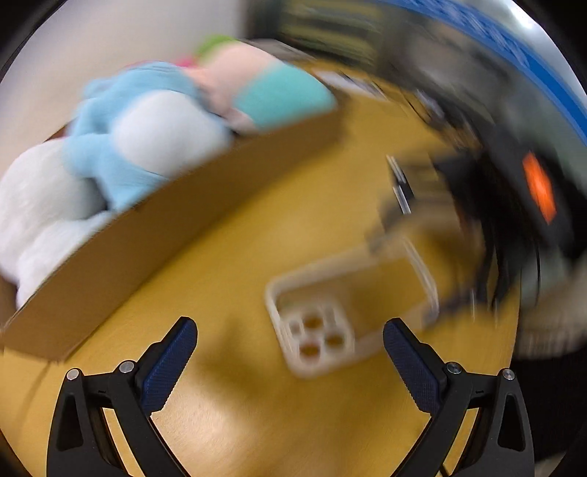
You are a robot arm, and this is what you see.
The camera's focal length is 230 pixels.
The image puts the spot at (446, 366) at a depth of 62 millimeters.
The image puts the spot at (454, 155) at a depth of 122 millimeters.
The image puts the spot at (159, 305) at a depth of 162 millimeters.
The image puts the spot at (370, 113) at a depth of 366 millimeters.
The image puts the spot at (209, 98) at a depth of 198 millimeters.
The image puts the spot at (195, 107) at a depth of 158 millimeters.
